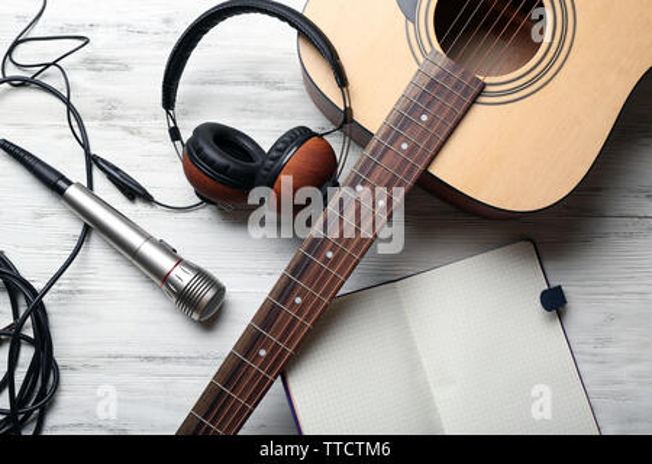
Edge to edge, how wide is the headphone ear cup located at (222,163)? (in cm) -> It's about 7.0 centimetres across.
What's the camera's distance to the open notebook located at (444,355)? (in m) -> It's roughly 0.768 metres from the lens.
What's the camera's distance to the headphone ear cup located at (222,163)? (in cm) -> The headphone ear cup located at (222,163) sits about 72.2 centimetres away.
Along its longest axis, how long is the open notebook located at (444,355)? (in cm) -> 26.0 centimetres, roughly.
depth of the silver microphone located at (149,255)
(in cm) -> Its depth is about 77.7 centimetres.
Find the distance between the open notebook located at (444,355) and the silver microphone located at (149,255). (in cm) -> 28.9 centimetres or so.
